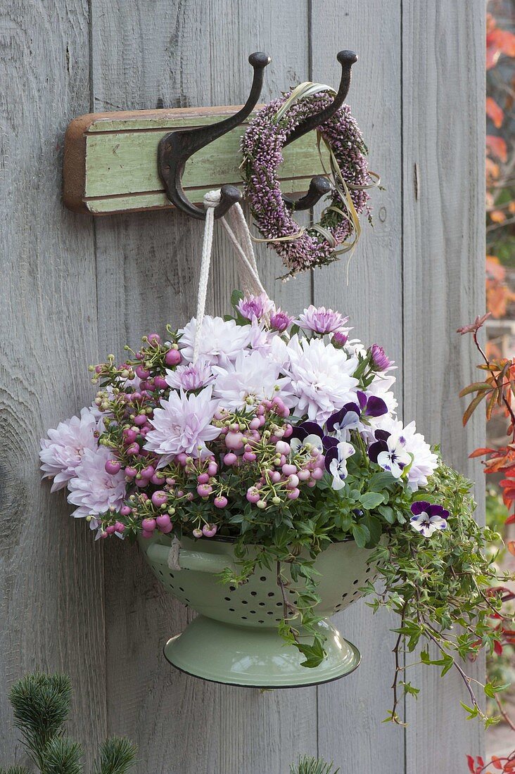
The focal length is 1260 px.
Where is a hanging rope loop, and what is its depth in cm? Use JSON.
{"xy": [239, 250], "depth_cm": 125.8}
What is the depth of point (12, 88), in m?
1.163
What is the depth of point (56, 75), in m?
1.191
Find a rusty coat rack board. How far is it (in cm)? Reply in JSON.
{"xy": [184, 155], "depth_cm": 124.1}
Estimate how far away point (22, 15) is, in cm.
116.3
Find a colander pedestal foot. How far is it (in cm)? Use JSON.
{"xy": [255, 656], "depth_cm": 116.7}
